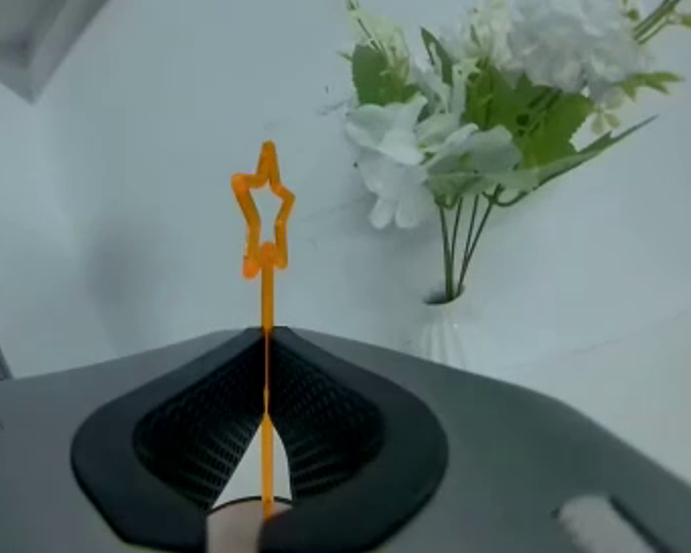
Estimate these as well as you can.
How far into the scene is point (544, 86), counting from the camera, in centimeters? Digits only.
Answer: 8.6
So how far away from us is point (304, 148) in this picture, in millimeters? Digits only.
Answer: 256
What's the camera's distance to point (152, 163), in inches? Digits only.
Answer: 12.1
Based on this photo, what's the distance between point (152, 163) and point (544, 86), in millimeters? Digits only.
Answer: 384
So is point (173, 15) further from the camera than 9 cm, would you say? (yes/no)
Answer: yes
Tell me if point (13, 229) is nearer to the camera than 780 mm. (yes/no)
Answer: yes
